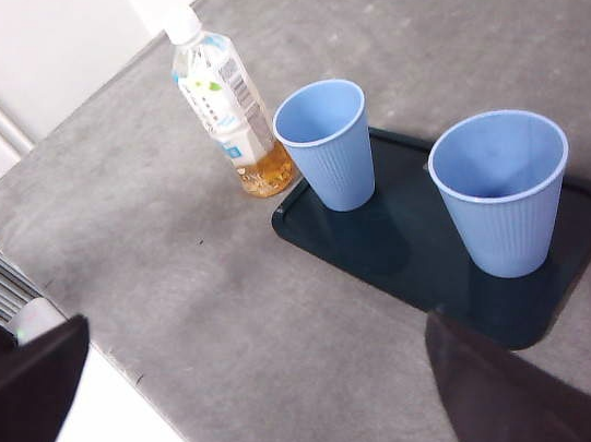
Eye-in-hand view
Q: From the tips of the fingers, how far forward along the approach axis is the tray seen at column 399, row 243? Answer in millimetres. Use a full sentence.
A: The along-axis distance from the fingertips to the tray seen at column 399, row 243 works out to 293 mm.
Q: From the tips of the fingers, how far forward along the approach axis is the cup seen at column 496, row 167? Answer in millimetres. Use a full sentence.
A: The along-axis distance from the fingertips to the cup seen at column 496, row 167 works out to 257 mm.
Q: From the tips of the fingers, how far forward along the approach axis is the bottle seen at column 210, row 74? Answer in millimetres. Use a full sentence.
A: The along-axis distance from the fingertips to the bottle seen at column 210, row 74 works out to 363 mm.
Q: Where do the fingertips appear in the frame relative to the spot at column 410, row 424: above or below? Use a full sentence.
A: In the frame, the fingertips are above the spot at column 410, row 424.
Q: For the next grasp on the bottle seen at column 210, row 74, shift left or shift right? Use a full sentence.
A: Relative to the end effector, the bottle seen at column 210, row 74 falls on the left.
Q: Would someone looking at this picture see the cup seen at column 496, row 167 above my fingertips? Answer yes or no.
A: Yes.
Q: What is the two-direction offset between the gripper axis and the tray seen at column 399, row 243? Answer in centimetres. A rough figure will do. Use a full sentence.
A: The in-plane displacement from the gripper axis to the tray seen at column 399, row 243 amounts to 13 cm right and 11 cm down.
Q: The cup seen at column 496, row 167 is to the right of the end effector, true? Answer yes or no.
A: Yes
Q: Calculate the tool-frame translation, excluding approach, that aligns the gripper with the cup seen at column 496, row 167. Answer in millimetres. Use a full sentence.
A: The sideways and vertical offset from the gripper's axis to the cup seen at column 496, row 167 is 181 mm right and 33 mm down.
